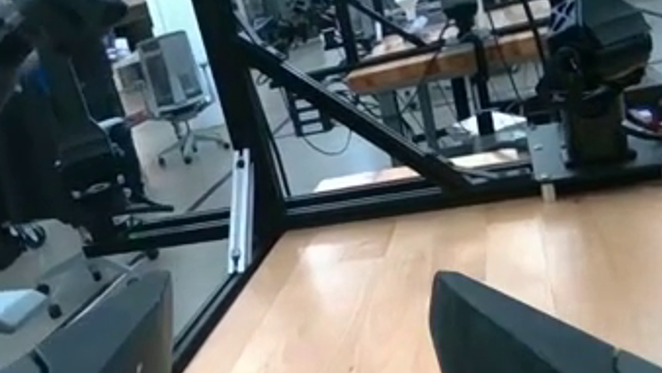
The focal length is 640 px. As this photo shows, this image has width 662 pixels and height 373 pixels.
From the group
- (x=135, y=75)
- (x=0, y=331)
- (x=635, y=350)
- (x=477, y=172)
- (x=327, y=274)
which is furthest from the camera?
(x=135, y=75)

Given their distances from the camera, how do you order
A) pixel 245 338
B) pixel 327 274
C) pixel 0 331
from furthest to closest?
pixel 0 331, pixel 327 274, pixel 245 338

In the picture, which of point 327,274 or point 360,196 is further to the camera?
point 360,196

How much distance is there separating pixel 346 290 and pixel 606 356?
49.9 centimetres

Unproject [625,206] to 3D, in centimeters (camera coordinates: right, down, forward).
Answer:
(26.1, 1.8, 60.7)

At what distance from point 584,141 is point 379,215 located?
8.66 inches

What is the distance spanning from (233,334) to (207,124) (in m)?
4.21

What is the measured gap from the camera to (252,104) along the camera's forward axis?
72.0 cm

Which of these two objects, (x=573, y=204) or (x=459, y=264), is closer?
(x=459, y=264)

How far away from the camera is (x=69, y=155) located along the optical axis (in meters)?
0.77

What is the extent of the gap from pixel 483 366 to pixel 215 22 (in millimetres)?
655

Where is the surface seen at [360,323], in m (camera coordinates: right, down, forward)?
(0.022, 0.109, 0.513)

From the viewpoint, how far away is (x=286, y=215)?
75.7cm

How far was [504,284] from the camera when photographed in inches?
20.58

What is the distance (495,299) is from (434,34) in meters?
2.09

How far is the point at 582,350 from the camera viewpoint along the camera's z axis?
80mm

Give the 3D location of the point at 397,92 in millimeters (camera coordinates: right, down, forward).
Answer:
(191, -281, 1953)

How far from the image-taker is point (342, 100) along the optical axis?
708mm

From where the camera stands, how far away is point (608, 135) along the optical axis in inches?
25.77

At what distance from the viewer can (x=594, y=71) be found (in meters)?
0.62

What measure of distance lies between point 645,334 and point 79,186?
64.0 centimetres

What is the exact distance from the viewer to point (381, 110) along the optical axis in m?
1.98

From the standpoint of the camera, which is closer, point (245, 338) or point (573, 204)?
point (245, 338)
